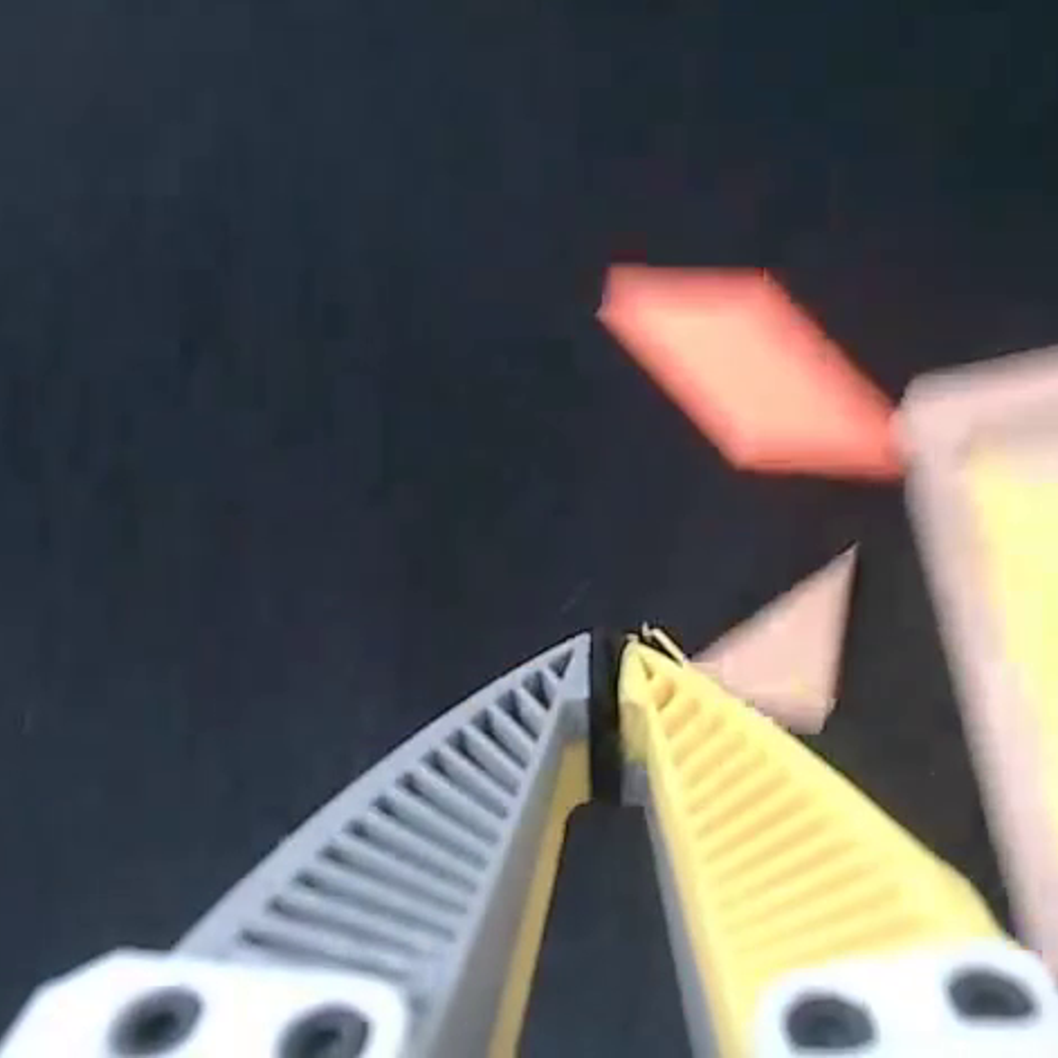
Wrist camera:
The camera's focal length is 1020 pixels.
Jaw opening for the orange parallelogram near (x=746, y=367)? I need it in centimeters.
3.3 centimeters
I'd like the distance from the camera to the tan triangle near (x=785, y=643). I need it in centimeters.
20.4 centimeters
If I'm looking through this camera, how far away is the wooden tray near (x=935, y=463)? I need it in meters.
0.206 meters
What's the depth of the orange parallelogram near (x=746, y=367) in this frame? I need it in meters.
0.213 meters
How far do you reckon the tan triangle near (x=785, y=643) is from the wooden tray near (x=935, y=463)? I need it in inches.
1.9 inches
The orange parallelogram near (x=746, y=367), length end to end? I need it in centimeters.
6.3 centimeters
